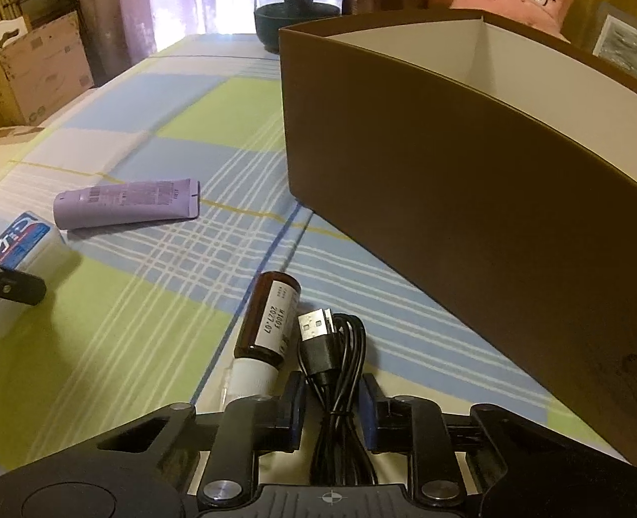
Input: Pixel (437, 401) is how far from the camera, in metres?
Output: 0.159
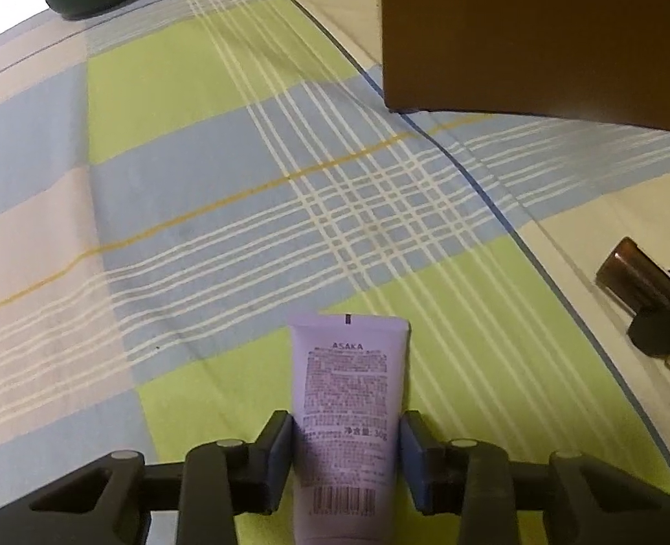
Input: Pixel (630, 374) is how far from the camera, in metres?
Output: 0.168
